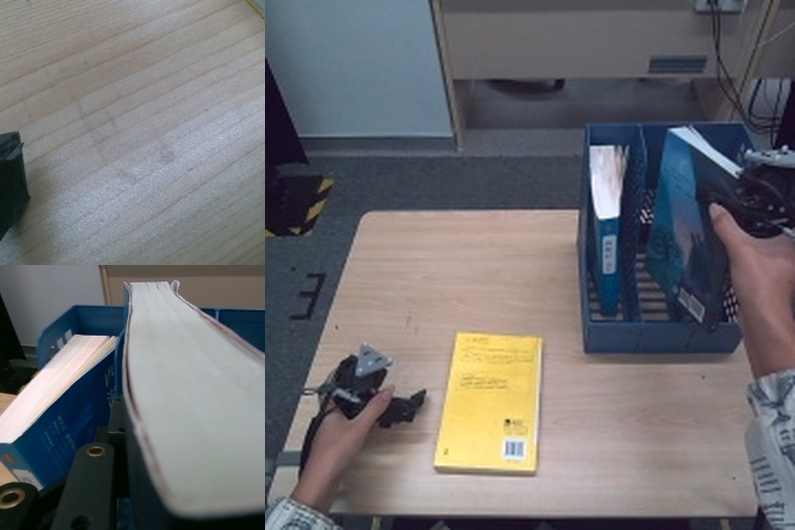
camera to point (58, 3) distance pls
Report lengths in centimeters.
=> Approx. 13.8 cm
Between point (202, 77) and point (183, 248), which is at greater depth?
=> Point (202, 77)
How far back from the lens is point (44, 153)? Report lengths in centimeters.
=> Approx. 10.5 cm
